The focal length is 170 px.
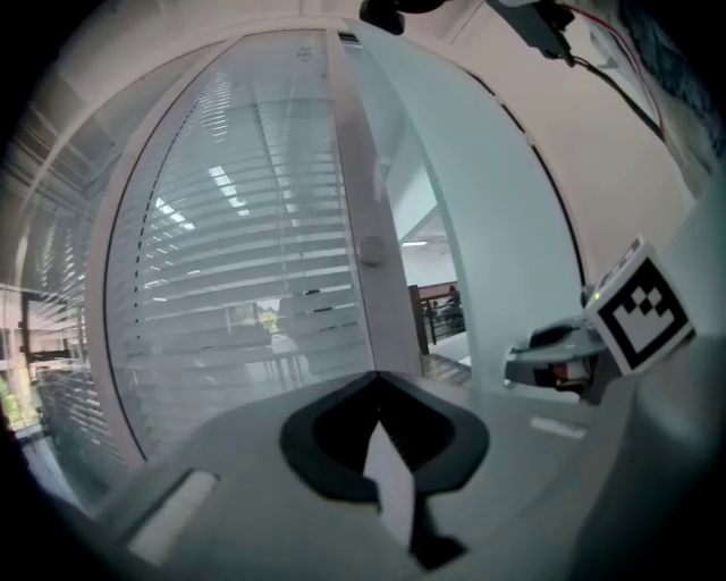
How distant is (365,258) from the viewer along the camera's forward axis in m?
0.18

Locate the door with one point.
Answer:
[500, 227]

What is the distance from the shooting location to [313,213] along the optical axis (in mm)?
178

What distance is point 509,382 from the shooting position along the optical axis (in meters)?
0.12

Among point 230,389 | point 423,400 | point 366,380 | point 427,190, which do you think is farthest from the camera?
point 427,190

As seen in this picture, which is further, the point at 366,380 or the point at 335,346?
the point at 335,346

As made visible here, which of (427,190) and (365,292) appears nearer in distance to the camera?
(365,292)

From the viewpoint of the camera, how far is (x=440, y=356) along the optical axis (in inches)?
86.51

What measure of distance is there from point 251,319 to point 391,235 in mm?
178

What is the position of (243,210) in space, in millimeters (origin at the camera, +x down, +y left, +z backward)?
(-89, 146, -161)

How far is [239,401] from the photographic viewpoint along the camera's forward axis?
0.451ft

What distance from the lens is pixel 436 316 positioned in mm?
2760

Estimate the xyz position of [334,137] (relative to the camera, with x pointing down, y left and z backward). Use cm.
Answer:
(-21.4, 5.2, -19.6)

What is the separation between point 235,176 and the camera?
162 mm

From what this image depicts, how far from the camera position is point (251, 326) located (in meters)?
0.15

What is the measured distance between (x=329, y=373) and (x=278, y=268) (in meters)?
0.12

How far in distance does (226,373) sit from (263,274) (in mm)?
114

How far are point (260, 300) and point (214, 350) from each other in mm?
75
